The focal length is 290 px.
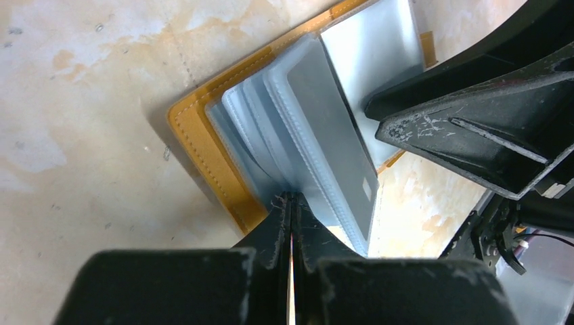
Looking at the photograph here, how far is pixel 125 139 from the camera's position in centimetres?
11.0

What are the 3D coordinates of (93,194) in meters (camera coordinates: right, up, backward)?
(-0.073, -0.012, -0.106)

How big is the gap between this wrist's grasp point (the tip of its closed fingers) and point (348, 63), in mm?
81

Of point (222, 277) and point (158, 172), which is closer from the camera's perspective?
point (222, 277)

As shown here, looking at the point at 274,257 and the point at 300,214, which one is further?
the point at 300,214

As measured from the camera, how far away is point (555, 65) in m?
0.120

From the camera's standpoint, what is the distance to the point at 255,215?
0.455 ft

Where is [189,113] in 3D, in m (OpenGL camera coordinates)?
(-0.041, 0.020, -0.118)

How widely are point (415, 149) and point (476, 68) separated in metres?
0.055

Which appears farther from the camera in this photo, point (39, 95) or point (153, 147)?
point (153, 147)

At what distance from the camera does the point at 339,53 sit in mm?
156

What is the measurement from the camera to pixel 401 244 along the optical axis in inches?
9.12

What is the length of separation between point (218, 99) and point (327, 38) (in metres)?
0.069

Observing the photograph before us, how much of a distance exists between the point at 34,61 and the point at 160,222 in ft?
0.230

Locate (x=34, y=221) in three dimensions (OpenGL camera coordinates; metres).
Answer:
(-0.087, -0.020, -0.098)

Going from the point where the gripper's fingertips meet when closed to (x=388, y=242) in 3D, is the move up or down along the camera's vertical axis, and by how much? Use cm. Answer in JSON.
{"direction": "down", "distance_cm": 4.1}

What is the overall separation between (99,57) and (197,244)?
0.084m

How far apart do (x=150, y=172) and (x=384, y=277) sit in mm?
109

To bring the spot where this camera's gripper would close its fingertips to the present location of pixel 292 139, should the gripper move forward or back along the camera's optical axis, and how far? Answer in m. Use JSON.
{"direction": "back", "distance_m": 0.034}

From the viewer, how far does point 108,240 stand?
111mm

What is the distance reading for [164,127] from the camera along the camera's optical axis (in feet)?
0.385

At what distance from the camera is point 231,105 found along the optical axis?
0.369 ft

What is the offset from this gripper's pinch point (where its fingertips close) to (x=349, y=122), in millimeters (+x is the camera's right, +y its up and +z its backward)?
(30, 40, -3)

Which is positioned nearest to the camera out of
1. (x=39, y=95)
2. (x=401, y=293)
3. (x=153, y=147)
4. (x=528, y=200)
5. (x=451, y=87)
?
(x=401, y=293)

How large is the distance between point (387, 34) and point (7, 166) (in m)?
0.184

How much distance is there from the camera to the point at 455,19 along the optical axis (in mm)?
231

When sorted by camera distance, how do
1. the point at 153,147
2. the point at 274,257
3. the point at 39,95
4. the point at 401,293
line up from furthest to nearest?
the point at 153,147
the point at 39,95
the point at 274,257
the point at 401,293
